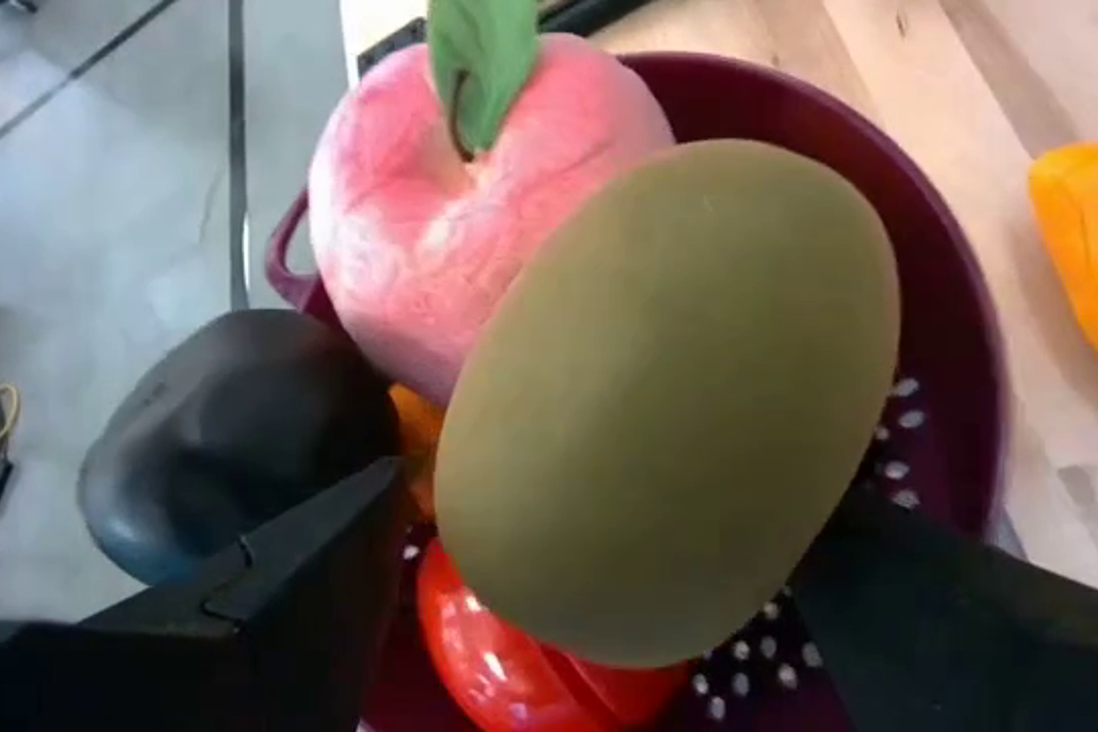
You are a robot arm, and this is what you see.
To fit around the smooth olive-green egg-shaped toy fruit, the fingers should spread 5 cm.
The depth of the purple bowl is 13 cm.
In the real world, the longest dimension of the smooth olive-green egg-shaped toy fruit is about 6 cm.
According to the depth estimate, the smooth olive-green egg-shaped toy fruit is 7 cm from the camera.
